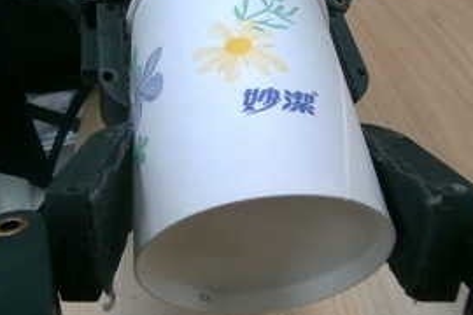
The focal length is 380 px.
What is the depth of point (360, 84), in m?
0.142
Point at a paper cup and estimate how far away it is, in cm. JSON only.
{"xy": [263, 231], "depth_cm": 7.6}
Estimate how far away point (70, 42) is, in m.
0.349
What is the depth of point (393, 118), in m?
0.280
